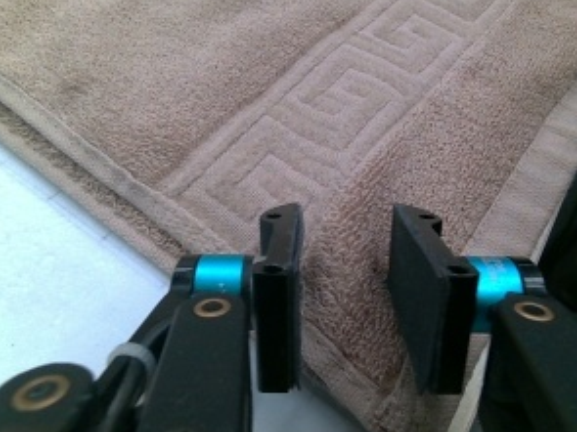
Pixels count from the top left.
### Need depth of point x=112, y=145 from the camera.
14.2 centimetres

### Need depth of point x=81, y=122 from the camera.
14.6 centimetres

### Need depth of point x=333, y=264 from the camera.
9.9 centimetres

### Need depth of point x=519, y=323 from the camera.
6.4 centimetres

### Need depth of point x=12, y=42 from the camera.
16.5 centimetres

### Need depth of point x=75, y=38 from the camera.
16.6 centimetres

